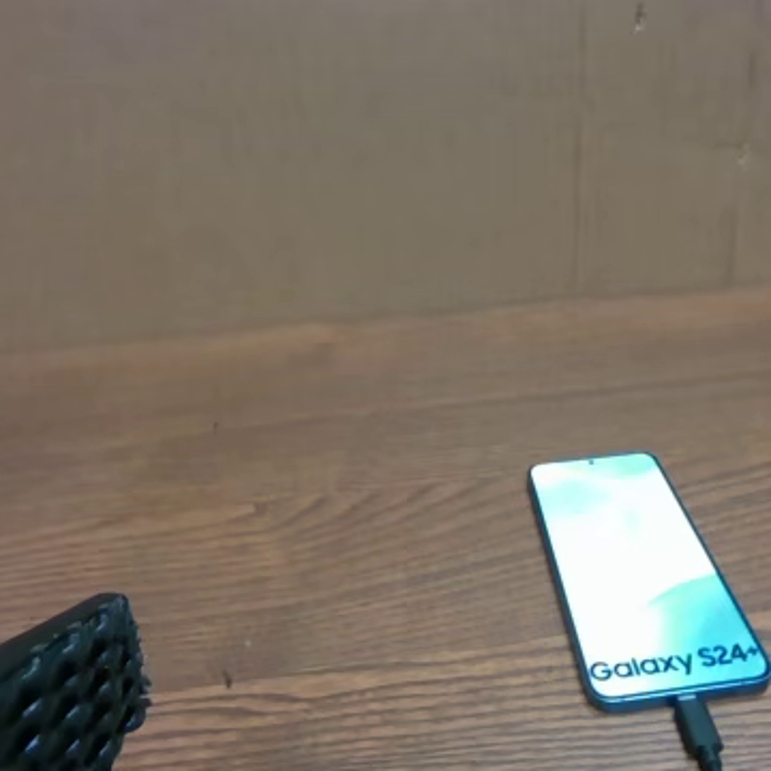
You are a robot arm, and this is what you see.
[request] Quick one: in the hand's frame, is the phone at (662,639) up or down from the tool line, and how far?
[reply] 0.152 m down
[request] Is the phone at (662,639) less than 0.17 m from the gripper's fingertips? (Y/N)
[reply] N
